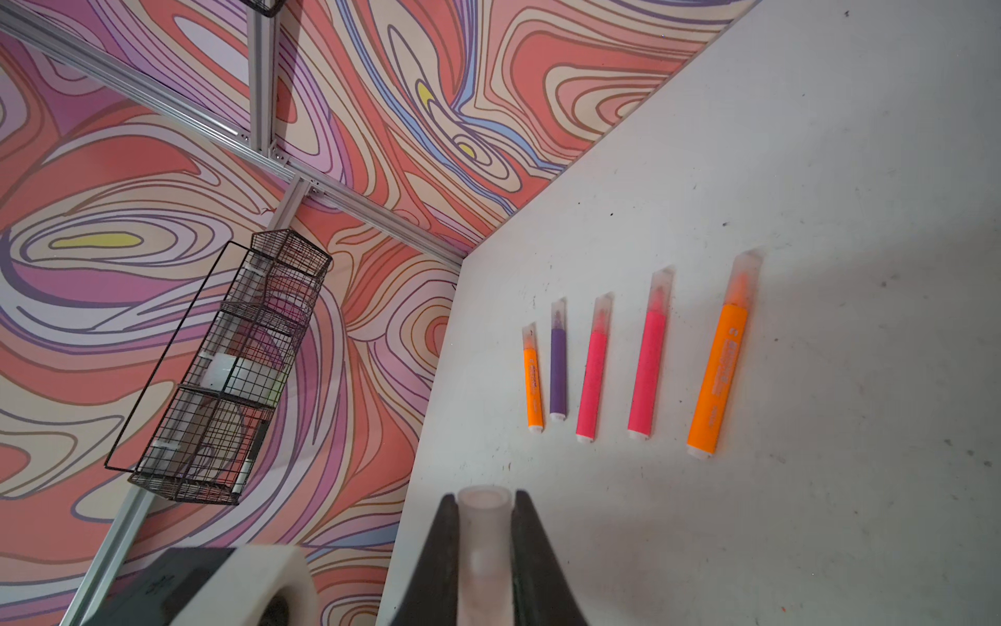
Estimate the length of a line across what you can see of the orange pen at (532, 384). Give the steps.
Real size ≈ 13.3 cm
Edge pixels: (528, 325), (536, 432)
Apparent size = √((536 − 528)² + (432 − 325)²) = 107 px
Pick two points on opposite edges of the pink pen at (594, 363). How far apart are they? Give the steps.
Real size ≈ 13.7 cm
Edge pixels: (584, 441), (604, 295)
Apparent size = √((604 − 584)² + (441 − 295)²) = 147 px
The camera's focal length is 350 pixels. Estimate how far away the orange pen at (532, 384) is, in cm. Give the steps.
Depth = focal length × real size ÷ apparent size = 350 × 13.3 ÷ 107 = 43.5 cm
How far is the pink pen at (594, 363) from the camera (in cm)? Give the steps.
Depth = focal length × real size ÷ apparent size = 350 × 13.7 ÷ 147 = 32.6 cm
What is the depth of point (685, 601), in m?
0.212
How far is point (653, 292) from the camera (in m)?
0.303
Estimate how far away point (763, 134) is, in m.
0.279
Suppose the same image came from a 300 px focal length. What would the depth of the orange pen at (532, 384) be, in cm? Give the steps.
Depth = focal length × real size ÷ apparent size = 300 × 13.3 ÷ 107 = 37.3 cm
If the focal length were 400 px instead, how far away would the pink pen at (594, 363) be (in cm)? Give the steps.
Depth = focal length × real size ÷ apparent size = 400 × 13.7 ÷ 147 = 37.3 cm
